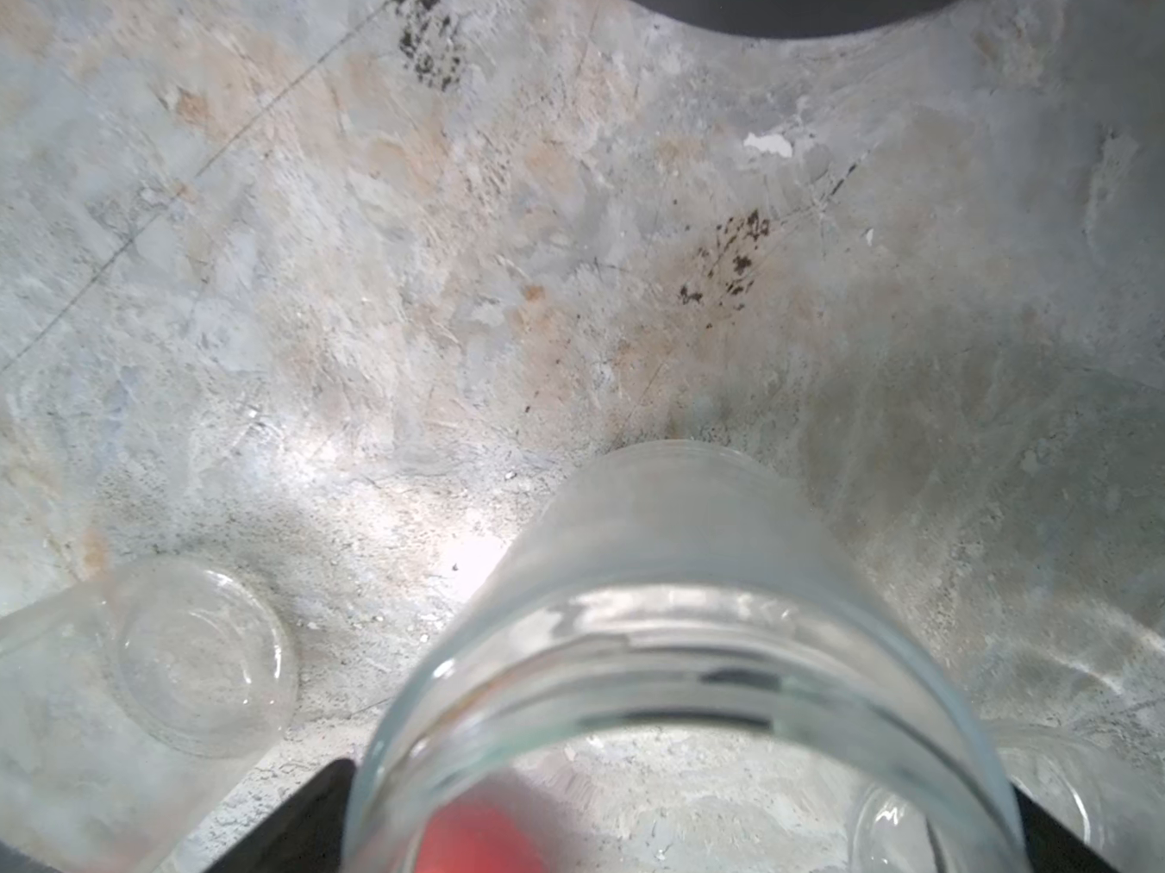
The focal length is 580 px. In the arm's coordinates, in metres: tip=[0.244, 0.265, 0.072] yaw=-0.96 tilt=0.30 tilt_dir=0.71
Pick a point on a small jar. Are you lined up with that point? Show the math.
Small jar: at (193, 654)
Going straight down, the gripper lands at: (651, 607)
Offset right in the picture ≈ -0.135 m
Offset up in the picture ≈ -0.018 m
Picture right, in the arm's axes = (cos(yaw), sin(yaw)) = (cos(-0.96), sin(-0.96)) = (0.574, -0.819)
Picture up, in the arm's axes = (-sin(yaw), cos(yaw)) = (0.819, 0.574)
Move = offset right × picture right + offset up × picture up = -0.135 × (0.574, -0.819) + (-0.018) × (0.819, 0.574) = (-0.092, 0.100) m
New position = tip + move = (0.244, 0.265) + (-0.092, 0.100) = (0.152, 0.365) m
Length of the move = √((-0.092)² + 0.100²) = 0.136 m
Lined up (within 0.02 m)? 0.136 ≥ 0.02, so no
